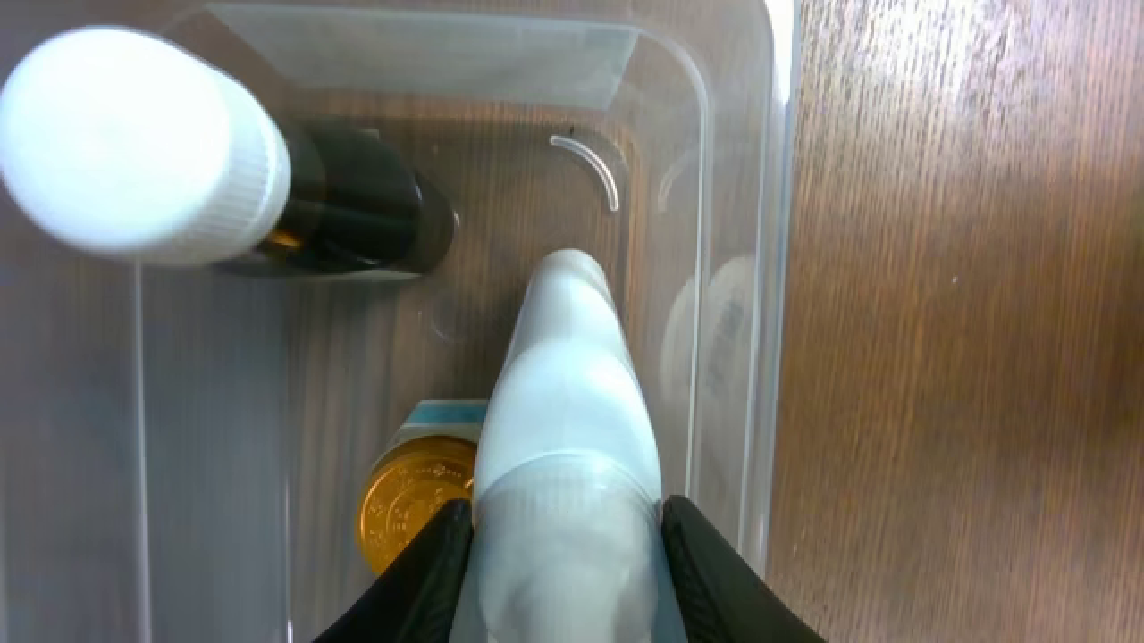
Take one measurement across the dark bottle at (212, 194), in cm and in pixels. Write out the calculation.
Physical size ≈ 2.8 cm
Edges: (182, 264), (255, 99)
Size in pixels = √((255 − 182)² + (264 − 99)²) = 180 px
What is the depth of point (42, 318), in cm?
19.2
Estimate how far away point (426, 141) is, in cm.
19.1
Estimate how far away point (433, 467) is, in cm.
14.3
